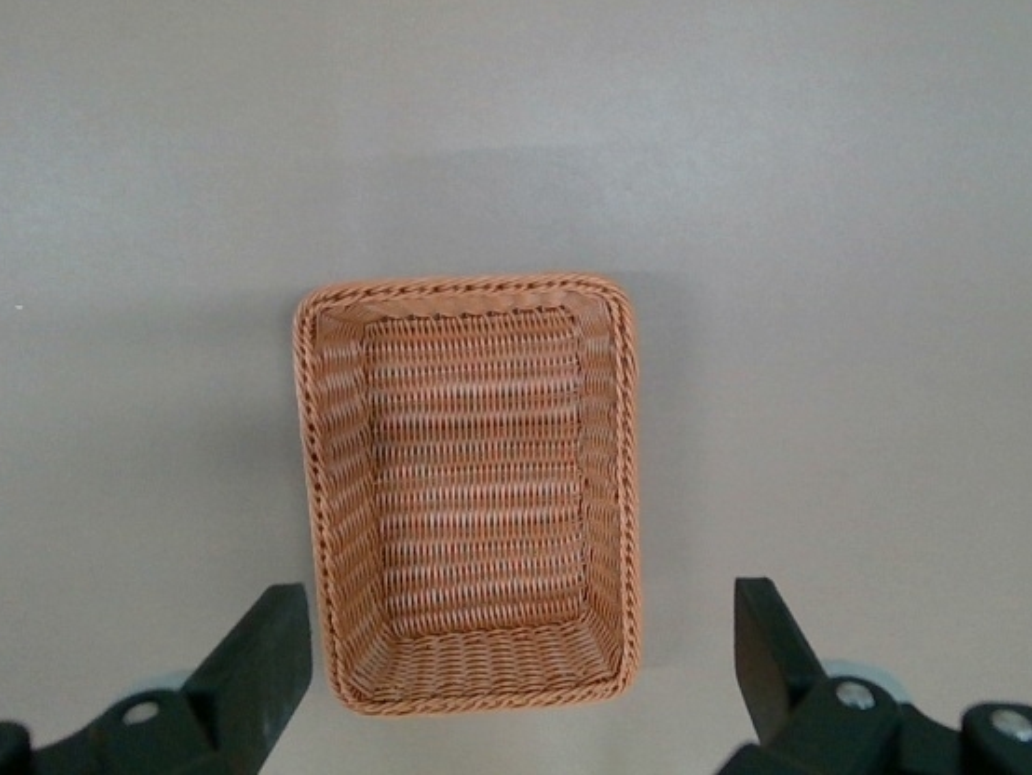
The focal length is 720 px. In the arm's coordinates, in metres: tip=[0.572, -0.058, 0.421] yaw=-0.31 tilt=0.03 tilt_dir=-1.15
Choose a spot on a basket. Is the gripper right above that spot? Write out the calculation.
Basket: pixel (468, 403)
Spot straight below the gripper: (539, 333)
Gap right in the picture ≈ -0.059 m
Gap up in the picture ≈ -0.056 m
Picture right, in the arm's axes = (cos(yaw), sin(yaw)) = (cos(-0.31), sin(-0.31)) = (0.952, -0.305)
Picture up, in the arm's axes = (-sin(yaw), cos(yaw)) = (0.305, 0.952)
Move = gap right × picture right + gap up × picture up = -0.059 × (0.952, -0.305) + (-0.056) × (0.305, 0.952) = (-0.073, -0.035) m
New position = tip + move = (0.572, -0.058) + (-0.073, -0.035) = (0.499, -0.093) m
Length of the move = √((-0.073)² + (-0.035)²) = 0.081 m
Lined up (within 0.02 m)? 0.081 ≥ 0.02, so no
